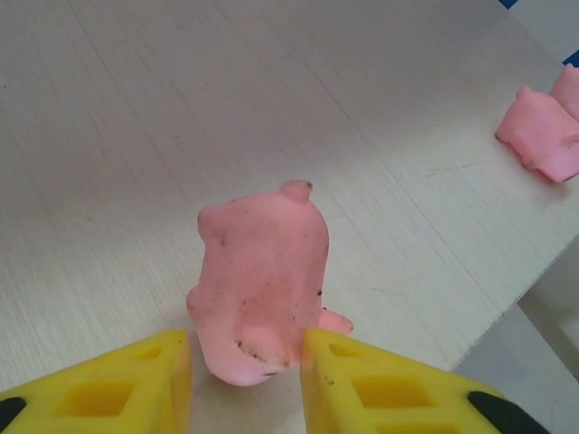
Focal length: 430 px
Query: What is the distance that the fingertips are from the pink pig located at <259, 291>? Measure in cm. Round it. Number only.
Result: 2
